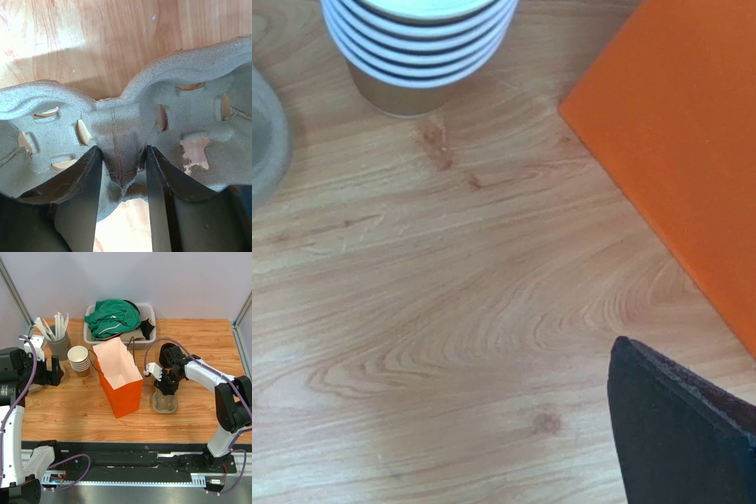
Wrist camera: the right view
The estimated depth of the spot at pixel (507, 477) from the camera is 41.1 cm.
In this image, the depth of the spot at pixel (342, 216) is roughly 41.2 cm.
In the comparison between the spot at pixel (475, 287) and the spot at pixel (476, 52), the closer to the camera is the spot at pixel (476, 52).
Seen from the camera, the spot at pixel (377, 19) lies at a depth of 28.1 cm.
